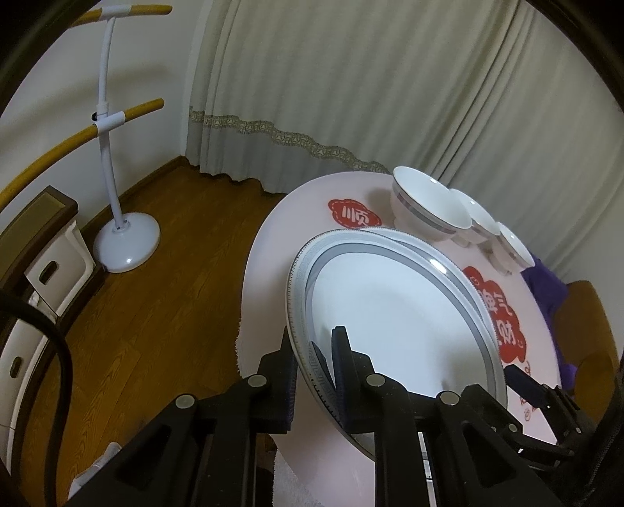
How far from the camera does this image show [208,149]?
49.42 inches

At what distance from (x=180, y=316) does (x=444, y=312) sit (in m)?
0.90

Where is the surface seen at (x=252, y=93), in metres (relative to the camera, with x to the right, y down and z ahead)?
(-0.285, -0.920, 1.004)

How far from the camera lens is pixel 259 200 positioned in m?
1.42

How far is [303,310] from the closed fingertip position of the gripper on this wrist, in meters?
0.01

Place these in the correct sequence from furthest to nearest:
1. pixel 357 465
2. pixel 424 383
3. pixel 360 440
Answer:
pixel 424 383 → pixel 357 465 → pixel 360 440

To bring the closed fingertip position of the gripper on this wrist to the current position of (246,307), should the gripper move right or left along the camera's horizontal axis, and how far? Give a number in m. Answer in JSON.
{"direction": "left", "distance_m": 0.049}

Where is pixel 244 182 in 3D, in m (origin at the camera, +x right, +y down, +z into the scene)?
(-0.413, -0.576, 1.488)

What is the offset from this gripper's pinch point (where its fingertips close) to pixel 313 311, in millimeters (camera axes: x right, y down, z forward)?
(4, -10, 22)

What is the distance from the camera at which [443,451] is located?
5.2cm

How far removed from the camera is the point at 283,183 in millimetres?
1381

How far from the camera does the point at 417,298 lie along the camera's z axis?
20.5 cm

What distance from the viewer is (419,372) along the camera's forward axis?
0.16 meters

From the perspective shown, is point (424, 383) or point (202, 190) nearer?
point (424, 383)

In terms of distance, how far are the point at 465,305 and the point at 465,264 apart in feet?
0.47

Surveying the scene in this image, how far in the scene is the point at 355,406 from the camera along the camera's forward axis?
7.3 centimetres

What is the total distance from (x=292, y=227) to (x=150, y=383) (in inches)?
30.75

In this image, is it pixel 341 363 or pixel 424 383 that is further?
pixel 424 383

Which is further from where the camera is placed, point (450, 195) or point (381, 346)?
point (450, 195)

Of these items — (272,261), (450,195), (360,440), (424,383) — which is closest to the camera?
(360,440)

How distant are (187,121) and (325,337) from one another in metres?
1.62

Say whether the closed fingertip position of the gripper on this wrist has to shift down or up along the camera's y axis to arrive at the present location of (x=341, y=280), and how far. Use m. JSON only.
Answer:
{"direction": "up", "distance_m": 0.028}

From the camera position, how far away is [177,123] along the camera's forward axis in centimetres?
116.5

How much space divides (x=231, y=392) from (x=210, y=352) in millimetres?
830

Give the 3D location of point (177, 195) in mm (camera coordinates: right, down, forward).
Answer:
(-765, -444, 1245)

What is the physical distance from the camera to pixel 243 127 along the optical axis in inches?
45.26

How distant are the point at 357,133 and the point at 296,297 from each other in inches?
46.16
